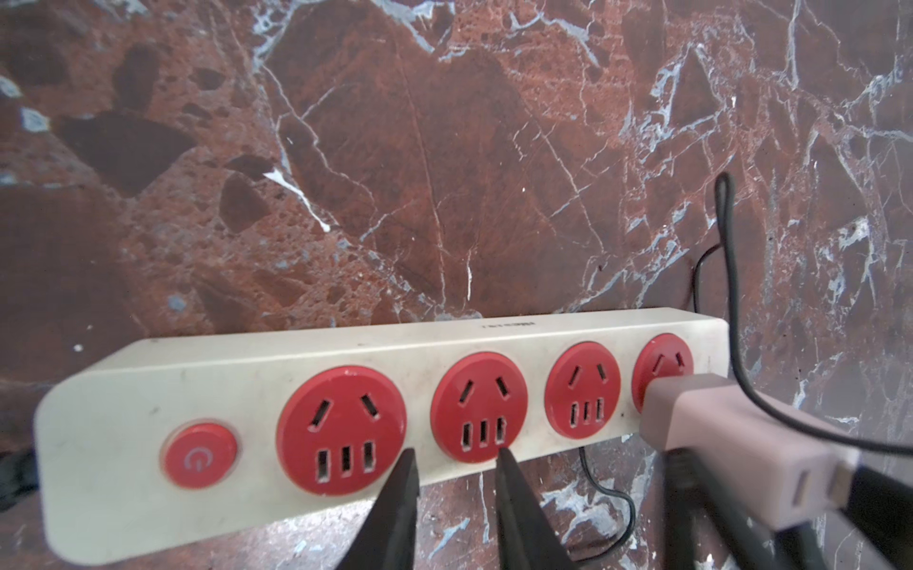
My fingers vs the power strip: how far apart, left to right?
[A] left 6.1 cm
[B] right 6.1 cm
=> [A] left 6.1 cm
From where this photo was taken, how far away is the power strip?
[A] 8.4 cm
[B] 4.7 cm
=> [A] 8.4 cm
